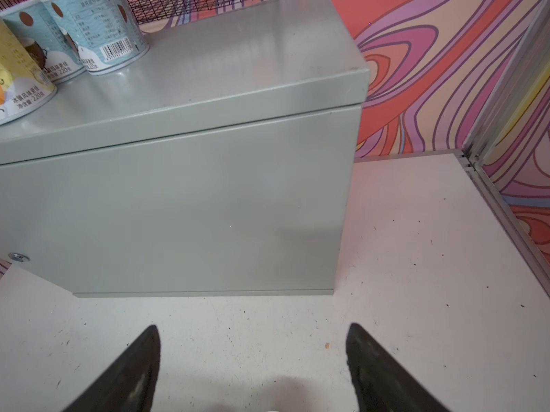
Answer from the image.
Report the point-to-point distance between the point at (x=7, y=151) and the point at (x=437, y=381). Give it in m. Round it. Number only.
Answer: 0.54
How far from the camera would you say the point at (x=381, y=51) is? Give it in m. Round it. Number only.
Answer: 0.46
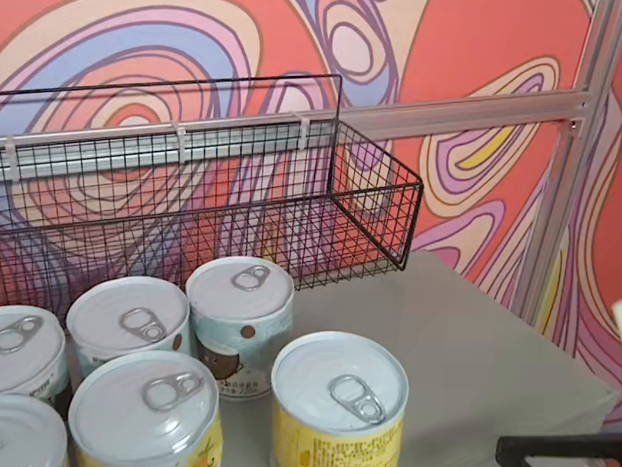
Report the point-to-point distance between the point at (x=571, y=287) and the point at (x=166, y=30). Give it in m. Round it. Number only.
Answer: 0.70
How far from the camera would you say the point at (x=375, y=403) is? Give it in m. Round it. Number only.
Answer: 0.28
